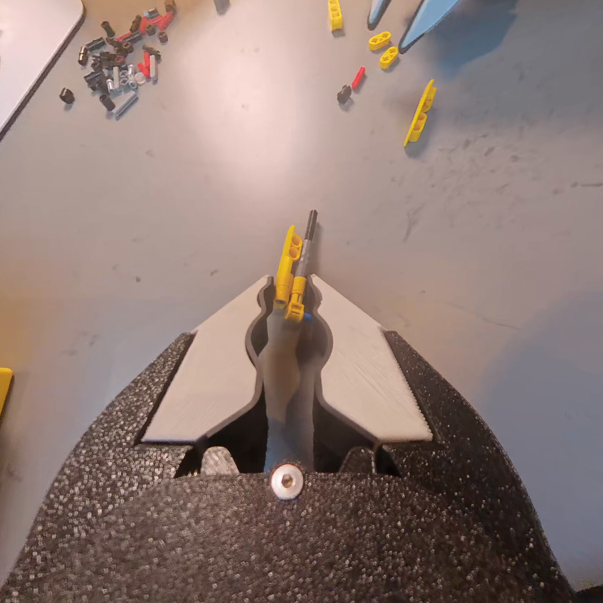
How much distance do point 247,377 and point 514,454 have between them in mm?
131

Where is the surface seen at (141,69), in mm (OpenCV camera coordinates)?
(-129, -185, 222)

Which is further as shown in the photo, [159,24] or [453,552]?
[159,24]

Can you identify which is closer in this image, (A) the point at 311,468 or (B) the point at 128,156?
(A) the point at 311,468

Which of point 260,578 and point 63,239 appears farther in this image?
point 63,239

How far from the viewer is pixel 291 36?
21.6 cm

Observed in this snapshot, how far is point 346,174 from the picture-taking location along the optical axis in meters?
0.178

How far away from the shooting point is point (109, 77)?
224 millimetres

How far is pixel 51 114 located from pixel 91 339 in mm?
202

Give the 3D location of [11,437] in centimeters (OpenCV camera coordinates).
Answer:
(-16.9, 8.0, 15.4)

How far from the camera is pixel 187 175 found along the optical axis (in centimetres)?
19.2

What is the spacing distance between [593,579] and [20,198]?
39.1 centimetres

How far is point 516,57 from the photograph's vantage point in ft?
0.609

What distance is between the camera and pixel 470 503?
0.172 ft

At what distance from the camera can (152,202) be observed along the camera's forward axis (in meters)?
0.189

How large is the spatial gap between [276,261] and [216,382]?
0.337 feet

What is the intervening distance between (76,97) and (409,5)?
271 mm

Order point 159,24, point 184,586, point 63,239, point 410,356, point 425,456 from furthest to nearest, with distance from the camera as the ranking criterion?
1. point 159,24
2. point 63,239
3. point 410,356
4. point 425,456
5. point 184,586

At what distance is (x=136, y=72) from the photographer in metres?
0.227

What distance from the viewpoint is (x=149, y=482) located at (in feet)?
0.177

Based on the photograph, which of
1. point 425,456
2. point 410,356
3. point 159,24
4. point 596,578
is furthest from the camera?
point 159,24

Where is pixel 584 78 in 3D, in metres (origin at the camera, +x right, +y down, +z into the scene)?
(0.171, -0.135, 0.175)

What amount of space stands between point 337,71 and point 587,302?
21.0cm
